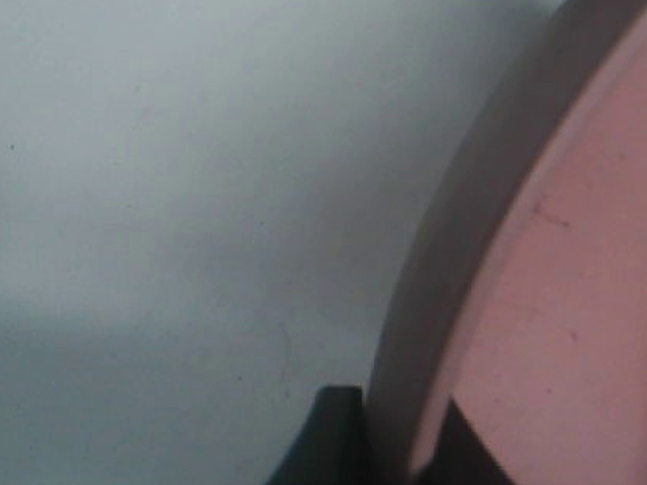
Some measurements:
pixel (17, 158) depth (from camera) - 18.6 centimetres
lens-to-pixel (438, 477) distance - 8.8 centimetres
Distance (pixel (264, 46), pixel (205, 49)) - 1.7 centimetres
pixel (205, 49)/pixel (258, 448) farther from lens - pixel (258, 448)
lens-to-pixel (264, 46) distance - 21.0 centimetres
